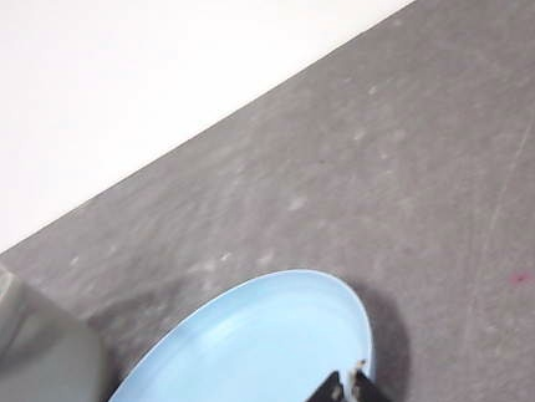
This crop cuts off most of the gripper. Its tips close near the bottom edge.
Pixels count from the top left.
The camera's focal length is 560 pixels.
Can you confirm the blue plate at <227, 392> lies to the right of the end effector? No.
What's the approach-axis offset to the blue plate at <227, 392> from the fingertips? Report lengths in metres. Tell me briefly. I'd say 0.177m.
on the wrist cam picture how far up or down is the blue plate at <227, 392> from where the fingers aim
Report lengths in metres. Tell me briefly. Move 0.116m down.
